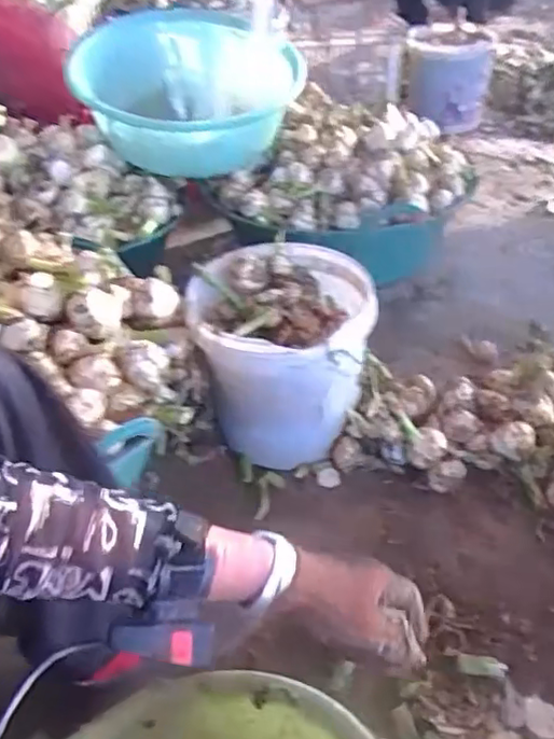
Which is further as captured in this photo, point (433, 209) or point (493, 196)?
point (493, 196)

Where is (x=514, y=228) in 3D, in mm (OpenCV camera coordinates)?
(525, -309, 1469)

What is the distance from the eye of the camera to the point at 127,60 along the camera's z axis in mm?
1209

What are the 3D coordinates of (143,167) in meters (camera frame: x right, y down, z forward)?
(-0.233, -0.354, 1.220)

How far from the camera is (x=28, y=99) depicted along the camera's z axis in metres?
1.750

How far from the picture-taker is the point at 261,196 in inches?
47.35

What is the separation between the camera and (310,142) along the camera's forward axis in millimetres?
1247

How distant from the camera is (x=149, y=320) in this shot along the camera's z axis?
856mm

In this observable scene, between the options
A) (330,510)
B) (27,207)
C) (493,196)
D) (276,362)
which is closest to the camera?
(276,362)

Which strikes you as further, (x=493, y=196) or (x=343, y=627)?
(x=493, y=196)

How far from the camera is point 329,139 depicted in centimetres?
122.6

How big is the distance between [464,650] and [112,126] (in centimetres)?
97.6

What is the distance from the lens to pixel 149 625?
44.4cm

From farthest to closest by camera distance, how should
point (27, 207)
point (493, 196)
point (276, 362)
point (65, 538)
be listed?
1. point (493, 196)
2. point (27, 207)
3. point (276, 362)
4. point (65, 538)

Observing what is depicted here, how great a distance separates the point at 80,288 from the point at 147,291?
0.090m

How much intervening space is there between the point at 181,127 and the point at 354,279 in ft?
1.288

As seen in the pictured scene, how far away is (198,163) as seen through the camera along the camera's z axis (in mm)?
1182

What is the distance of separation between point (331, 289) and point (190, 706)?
0.600 metres

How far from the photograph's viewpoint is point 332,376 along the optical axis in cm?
87.5

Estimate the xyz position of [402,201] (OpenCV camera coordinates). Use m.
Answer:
(0.215, -0.284, 1.148)

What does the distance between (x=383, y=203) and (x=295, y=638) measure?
2.436 ft

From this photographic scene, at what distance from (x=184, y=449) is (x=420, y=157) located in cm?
74.3

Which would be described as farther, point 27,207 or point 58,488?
point 27,207
